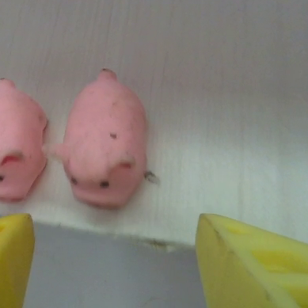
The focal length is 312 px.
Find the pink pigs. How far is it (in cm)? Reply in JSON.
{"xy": [103, 137], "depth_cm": 10.5}
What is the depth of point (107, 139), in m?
0.105
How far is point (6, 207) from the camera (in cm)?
13.7
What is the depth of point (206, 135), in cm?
11.9
